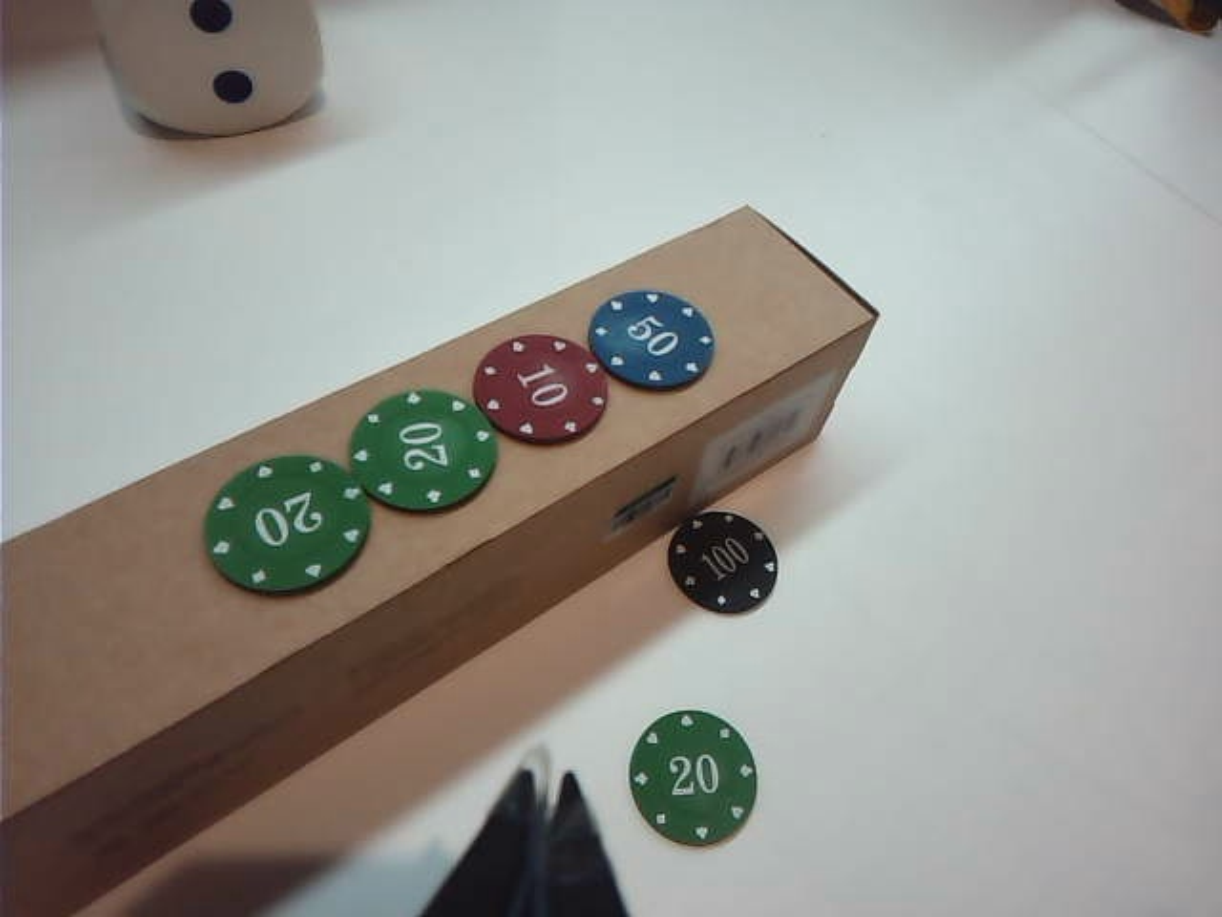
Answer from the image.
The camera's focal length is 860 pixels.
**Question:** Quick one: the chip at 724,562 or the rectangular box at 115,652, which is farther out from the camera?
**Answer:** chip

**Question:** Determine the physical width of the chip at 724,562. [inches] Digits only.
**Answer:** 1.5

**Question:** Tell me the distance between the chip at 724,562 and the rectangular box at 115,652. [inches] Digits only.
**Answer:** 7.2

